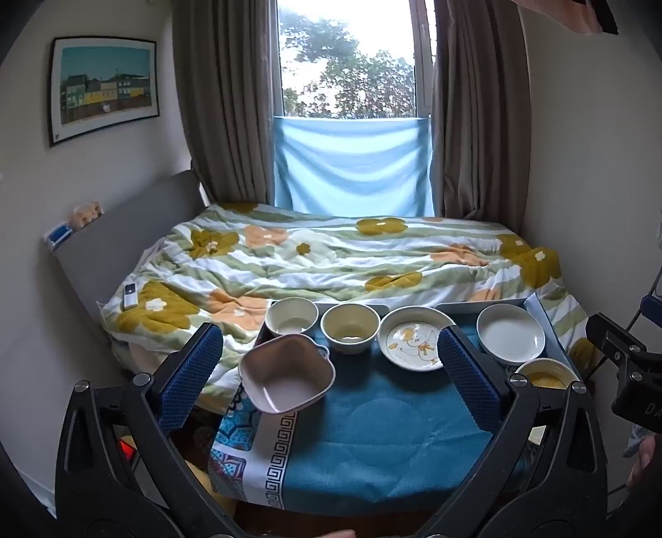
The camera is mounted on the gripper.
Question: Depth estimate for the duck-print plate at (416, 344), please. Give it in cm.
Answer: The depth is 47.8 centimetres.

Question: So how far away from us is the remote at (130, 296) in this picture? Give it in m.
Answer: Close to 0.702 metres.

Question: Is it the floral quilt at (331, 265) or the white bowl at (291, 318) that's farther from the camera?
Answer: The floral quilt, it's more distant.

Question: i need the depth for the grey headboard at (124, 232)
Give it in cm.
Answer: Roughly 86.4 centimetres.

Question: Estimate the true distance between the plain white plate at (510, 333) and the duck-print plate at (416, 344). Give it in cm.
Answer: About 23.7 centimetres apart.

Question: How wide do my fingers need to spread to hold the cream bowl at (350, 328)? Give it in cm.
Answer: Something like 11.3 centimetres.

